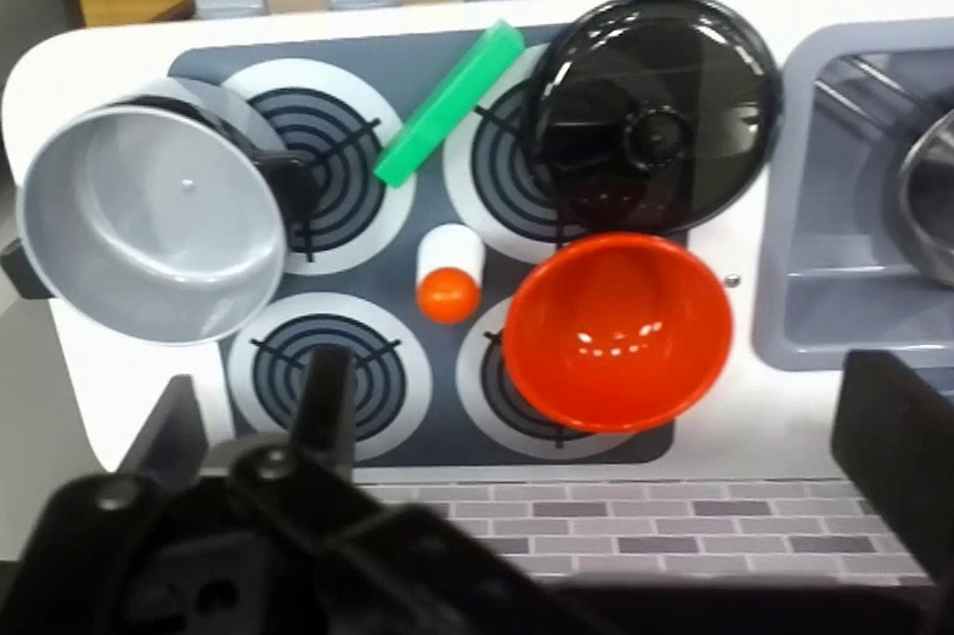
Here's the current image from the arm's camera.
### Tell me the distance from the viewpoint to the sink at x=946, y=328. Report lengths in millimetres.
500 millimetres

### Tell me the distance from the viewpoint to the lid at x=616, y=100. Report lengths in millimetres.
422 millimetres

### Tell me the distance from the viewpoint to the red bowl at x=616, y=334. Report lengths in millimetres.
463 millimetres

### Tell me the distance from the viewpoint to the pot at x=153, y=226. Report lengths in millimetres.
485 millimetres

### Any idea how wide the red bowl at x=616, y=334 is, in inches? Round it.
4 inches

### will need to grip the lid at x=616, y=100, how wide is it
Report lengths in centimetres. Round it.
12 centimetres

